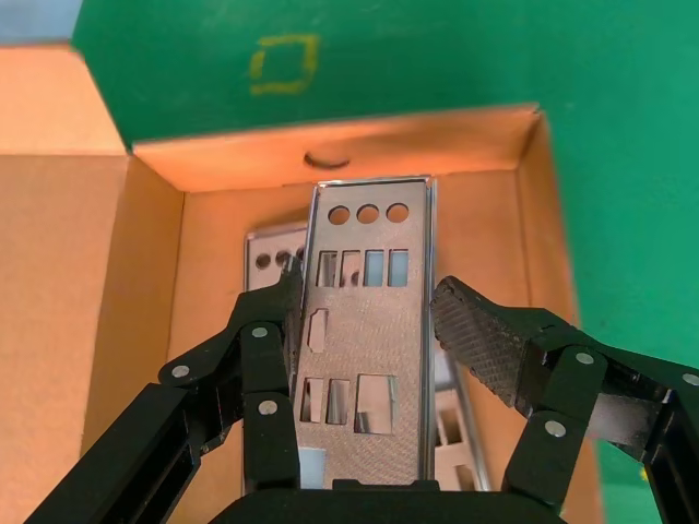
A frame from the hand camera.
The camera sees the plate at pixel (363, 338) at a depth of 15.3 cm.
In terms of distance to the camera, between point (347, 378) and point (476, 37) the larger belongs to point (476, 37).
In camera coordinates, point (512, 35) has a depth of 24.3 cm.
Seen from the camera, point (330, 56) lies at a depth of 25.4 cm.
